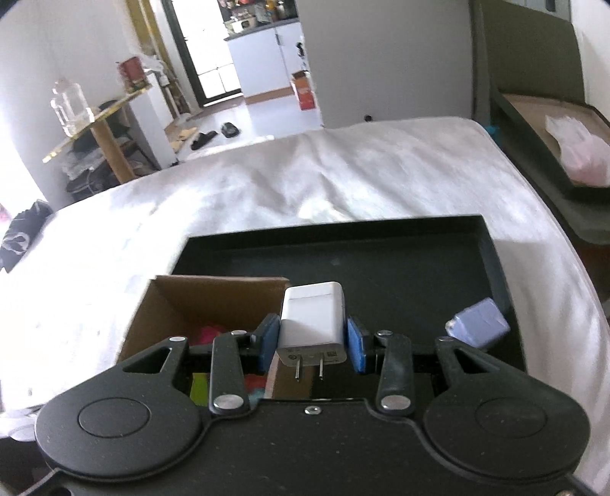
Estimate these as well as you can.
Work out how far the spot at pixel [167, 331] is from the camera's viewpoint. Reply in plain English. The distance between the lens and the spot at pixel [167, 331] is 24.6 cm.
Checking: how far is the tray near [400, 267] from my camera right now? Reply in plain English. The image puts the tray near [400, 267] at a depth of 29.9 cm.
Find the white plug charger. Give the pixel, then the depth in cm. [313, 317], 12.2 cm
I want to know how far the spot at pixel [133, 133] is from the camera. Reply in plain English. The spot at pixel [133, 133] appears at a camera distance of 132.1 cm.
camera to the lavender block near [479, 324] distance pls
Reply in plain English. The image puts the lavender block near [479, 324] at a depth of 20.0 cm.
